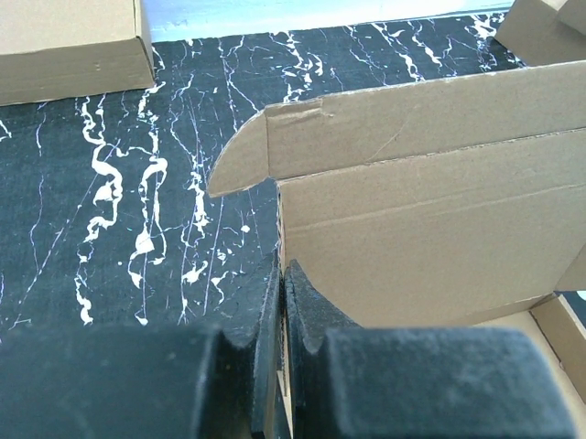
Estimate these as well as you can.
> Starting at the middle of the photo, does the path to the box located at [66, 48] head towards or away from the left border?
Towards
> If you faced the camera, which of your ears, right or left, would be farther from the cardboard located at [542, 31]?
Right
> If you stood in front of the camera facing into its lens, which hand would be on the side of the cardboard located at [542, 31]: left or right?
Left
